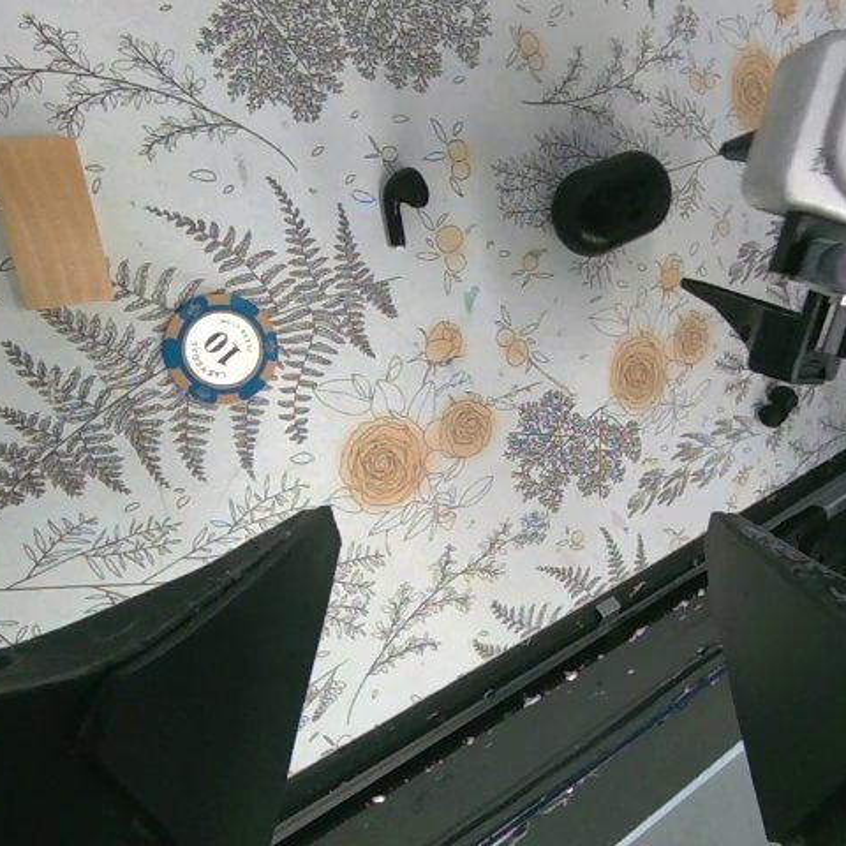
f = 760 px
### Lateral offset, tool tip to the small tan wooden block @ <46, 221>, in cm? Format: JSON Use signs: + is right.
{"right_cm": -14.5}

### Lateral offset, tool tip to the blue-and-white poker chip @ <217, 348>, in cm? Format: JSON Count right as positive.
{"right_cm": -11.0}

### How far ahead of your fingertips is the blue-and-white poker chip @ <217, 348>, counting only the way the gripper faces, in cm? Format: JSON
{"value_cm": 11.6}

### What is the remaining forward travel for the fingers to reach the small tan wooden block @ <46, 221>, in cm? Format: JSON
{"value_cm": 11.5}

